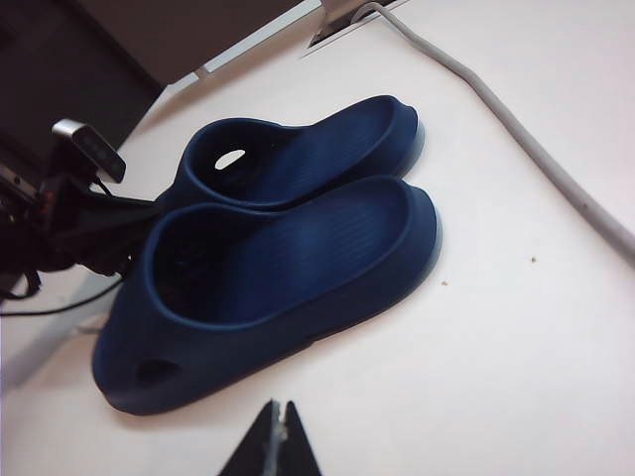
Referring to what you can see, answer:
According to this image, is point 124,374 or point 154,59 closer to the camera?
point 124,374

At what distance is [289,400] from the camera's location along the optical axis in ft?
0.775

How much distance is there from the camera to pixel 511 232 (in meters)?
0.218

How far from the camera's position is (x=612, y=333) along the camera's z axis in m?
0.164

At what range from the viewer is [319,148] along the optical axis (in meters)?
0.333

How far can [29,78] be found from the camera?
8.886 ft

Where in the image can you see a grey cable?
(516, 130)

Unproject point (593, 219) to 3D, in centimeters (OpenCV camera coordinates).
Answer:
(11.6, -0.7, 19.5)

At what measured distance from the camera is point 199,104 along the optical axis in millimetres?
748

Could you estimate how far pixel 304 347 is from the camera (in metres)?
0.254

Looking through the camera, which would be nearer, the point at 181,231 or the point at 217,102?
the point at 181,231

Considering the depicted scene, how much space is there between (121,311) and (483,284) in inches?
8.61

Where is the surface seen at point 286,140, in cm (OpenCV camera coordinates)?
(-3.0, -7.7, 36.3)

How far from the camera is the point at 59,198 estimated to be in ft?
1.164

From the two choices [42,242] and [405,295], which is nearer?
[405,295]

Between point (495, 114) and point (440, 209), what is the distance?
76mm

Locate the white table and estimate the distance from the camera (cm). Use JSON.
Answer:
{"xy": [516, 328], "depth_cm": 18.7}

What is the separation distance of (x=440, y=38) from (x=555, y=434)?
334 mm

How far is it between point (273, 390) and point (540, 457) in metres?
0.139
